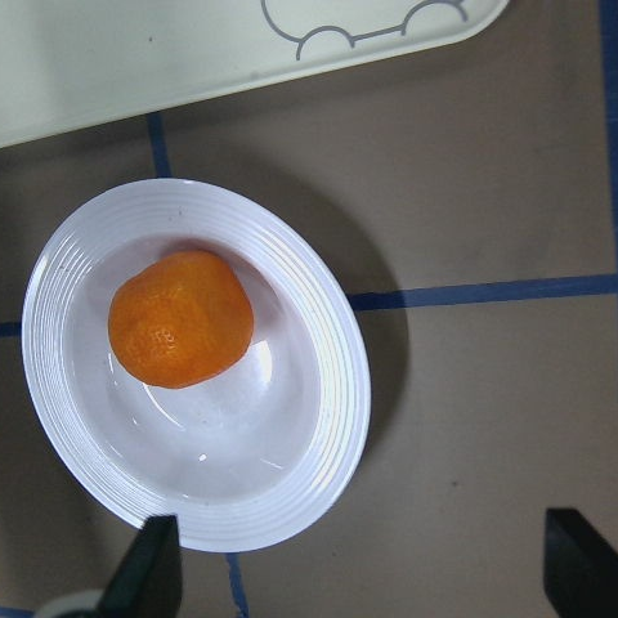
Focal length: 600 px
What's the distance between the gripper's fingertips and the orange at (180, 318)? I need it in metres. 0.167
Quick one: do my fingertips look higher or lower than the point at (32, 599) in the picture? higher
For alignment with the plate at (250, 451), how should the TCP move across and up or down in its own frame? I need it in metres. left by 0.052, then down by 0.049
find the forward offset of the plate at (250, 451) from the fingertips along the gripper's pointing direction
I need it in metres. 0.205
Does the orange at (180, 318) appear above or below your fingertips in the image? above
